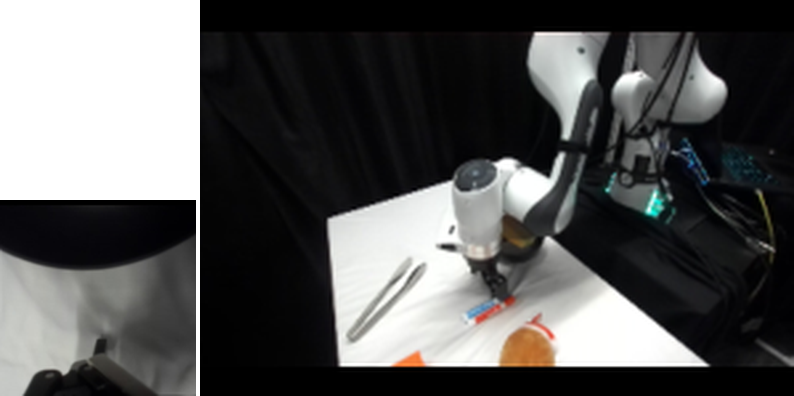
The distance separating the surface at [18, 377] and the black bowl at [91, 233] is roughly 137 millimeters.
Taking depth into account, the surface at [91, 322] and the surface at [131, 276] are 46 millimeters apart.
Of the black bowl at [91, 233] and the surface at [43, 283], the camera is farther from the surface at [43, 283].
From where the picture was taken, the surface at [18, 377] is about 182 millimeters away.
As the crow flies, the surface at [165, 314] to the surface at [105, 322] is 45 millimeters.
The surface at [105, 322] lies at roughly 156 millimeters from the camera.
